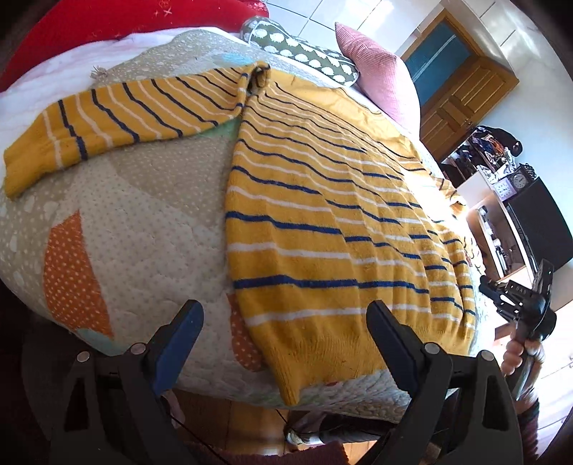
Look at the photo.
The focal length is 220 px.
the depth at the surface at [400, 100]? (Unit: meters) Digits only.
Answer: 0.540
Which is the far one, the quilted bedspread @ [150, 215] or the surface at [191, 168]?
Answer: surface at [191, 168]
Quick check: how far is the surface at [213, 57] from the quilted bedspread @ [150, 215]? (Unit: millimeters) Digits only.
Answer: 393
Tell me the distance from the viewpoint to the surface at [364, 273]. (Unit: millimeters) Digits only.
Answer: 159
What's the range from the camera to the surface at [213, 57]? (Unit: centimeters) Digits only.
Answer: 30.1
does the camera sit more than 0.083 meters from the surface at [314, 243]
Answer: Yes
